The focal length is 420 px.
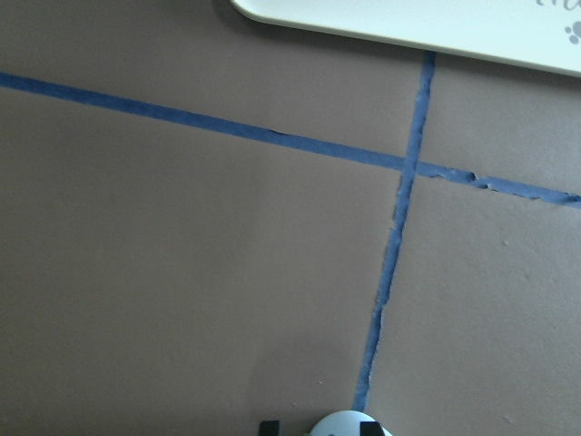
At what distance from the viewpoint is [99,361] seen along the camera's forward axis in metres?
0.283

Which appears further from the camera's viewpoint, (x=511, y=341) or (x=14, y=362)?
(x=511, y=341)

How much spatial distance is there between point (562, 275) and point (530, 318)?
0.129 ft

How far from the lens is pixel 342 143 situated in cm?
30.2

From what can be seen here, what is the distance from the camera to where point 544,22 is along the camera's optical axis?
0.315 m

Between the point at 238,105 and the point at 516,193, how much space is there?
0.210 meters

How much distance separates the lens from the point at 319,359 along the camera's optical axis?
0.957ft

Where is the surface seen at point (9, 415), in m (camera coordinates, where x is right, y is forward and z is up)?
(-0.186, 0.277, -0.129)

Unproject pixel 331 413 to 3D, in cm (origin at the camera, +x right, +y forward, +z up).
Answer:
(2.8, 29.0, -13.3)

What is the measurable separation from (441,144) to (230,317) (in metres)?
0.194

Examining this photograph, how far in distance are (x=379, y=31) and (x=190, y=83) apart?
140mm

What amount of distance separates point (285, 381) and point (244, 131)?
0.576 feet

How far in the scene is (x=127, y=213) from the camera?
29.0 cm

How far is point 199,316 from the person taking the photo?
28.9cm

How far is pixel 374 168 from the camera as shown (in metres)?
0.302

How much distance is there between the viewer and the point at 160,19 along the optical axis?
0.299 m

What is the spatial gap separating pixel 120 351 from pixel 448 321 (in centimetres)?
22.7

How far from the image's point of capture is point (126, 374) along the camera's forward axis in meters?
0.283

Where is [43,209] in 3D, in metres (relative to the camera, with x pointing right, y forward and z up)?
(-0.168, 0.286, 0.008)
